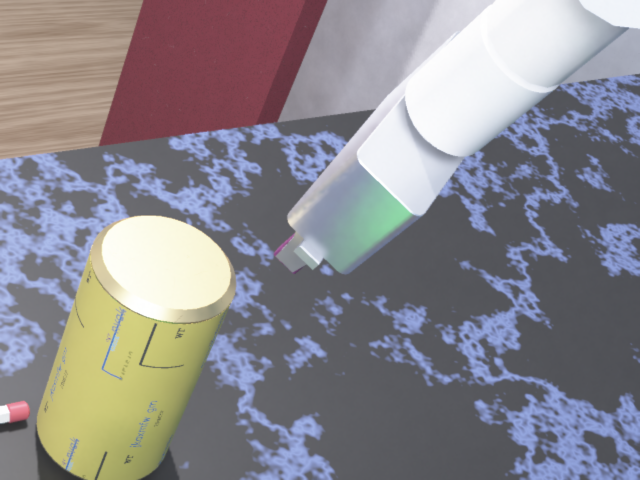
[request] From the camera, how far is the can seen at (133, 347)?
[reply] 54.8 centimetres
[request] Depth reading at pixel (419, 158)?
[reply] 51.6 centimetres
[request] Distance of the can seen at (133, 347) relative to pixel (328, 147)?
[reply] 36.8 centimetres
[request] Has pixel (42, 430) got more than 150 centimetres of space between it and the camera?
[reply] No
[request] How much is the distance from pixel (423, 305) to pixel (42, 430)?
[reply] 27.6 centimetres
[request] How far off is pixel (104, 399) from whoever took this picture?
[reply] 57.1 centimetres
